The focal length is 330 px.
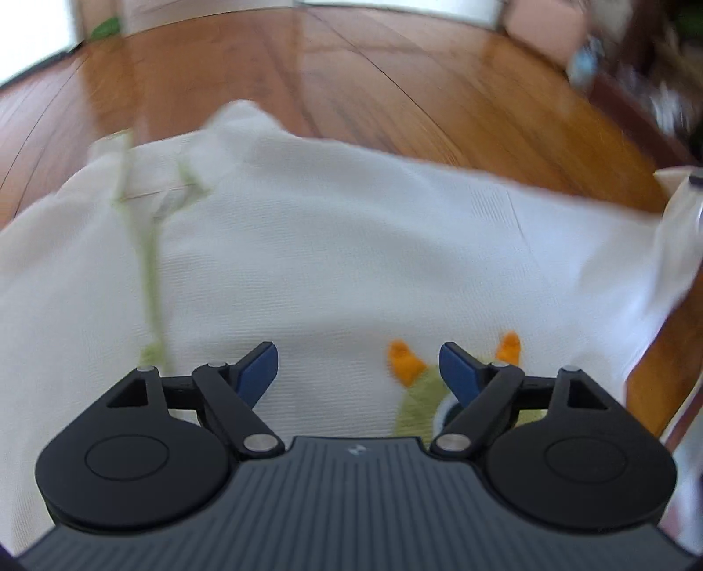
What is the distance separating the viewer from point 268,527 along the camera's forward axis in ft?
0.139

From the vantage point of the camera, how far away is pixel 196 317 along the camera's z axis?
16.9 centimetres

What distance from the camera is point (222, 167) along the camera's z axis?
226mm

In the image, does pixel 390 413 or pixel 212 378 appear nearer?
pixel 212 378

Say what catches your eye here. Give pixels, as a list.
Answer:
- white garment [334,246]

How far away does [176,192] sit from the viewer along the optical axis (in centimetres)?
21.3

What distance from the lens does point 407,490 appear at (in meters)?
0.051

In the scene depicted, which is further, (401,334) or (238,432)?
(401,334)

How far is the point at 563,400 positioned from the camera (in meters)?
0.074

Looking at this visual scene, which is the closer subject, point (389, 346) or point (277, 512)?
point (277, 512)

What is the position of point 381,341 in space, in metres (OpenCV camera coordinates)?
(0.012, 0.028, 0.180)

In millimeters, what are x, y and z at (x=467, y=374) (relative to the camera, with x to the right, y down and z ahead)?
(39, 31, 112)

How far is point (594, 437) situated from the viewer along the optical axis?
5.7cm

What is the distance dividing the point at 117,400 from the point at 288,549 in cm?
6.9

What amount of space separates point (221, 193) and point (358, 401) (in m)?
0.169

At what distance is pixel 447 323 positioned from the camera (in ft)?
0.634
